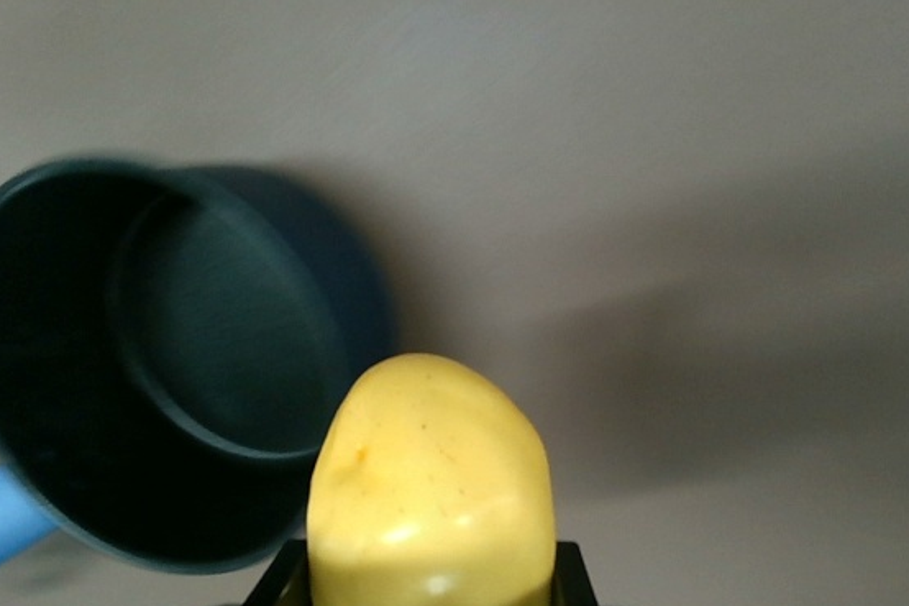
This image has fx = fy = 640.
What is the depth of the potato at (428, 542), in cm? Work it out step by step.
True span ≈ 5.5 cm
Edges: (307, 542), (555, 542)
Apparent span = 555 - 307 = 248 px
Depth = focal length · true span / apparent span = 640 · 5.5 / 248 = 14.2 cm
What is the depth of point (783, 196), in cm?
25.7
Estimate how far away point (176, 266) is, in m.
0.322
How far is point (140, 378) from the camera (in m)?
0.344
